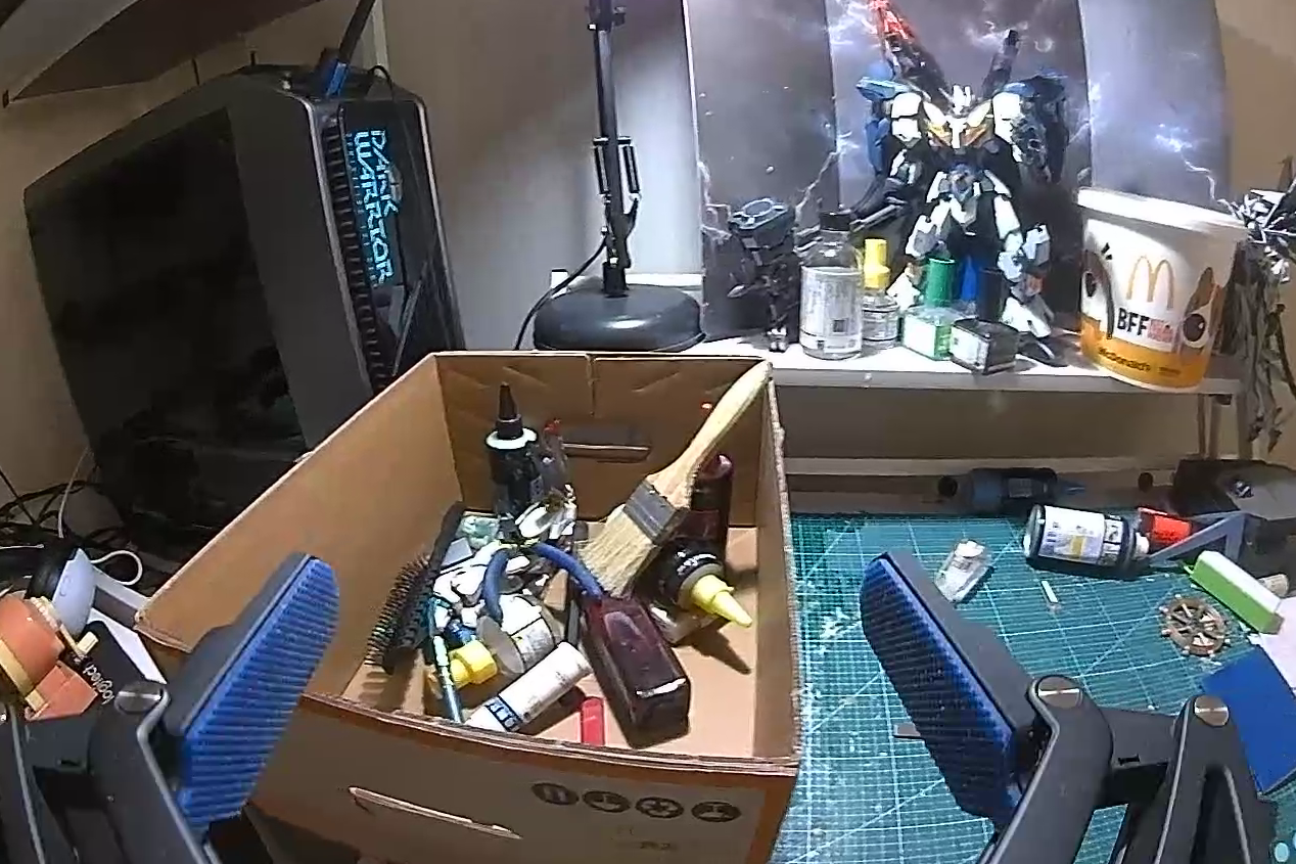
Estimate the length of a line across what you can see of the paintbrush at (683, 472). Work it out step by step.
Real size ~ 17.8 cm
Endpoints: (597, 577), (769, 369)
Apparent size = sqrt((769 - 597)**2 + (577 - 369)**2) = 270 px
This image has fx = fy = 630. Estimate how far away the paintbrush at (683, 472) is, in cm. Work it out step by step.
Distance from the camera = focal length * real size / apparent size = 630 * 17.8 / 270 = 41.5 cm
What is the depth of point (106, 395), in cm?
56.3
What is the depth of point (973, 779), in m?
0.06
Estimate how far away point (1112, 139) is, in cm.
44.0
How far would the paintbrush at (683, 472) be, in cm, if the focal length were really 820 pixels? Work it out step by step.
Distance from the camera = focal length * real size / apparent size = 820 * 17.8 / 270 = 54.1 cm
